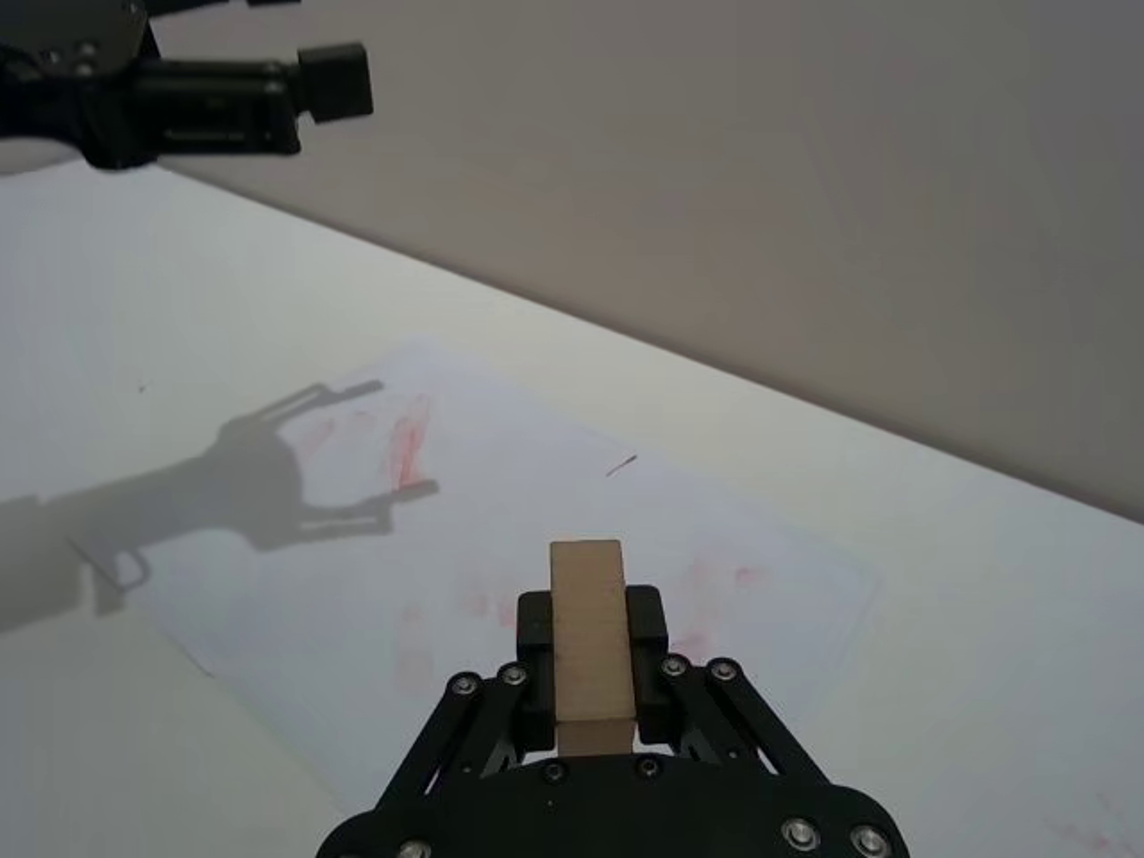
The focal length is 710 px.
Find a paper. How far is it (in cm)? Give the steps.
Position in the image: (340, 562)
Opposite edges: (343, 809), (555, 413)
Size in the image = sqrt((555 - 343)^2 + (809 - 413)^2) = 449 px
Real size: about 20.8 cm
Depth = focal length * real size / size in the image = 710 * 20.8 / 449 = 32.9 cm
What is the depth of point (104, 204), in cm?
54.3
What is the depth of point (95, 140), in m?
0.198
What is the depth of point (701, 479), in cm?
35.2
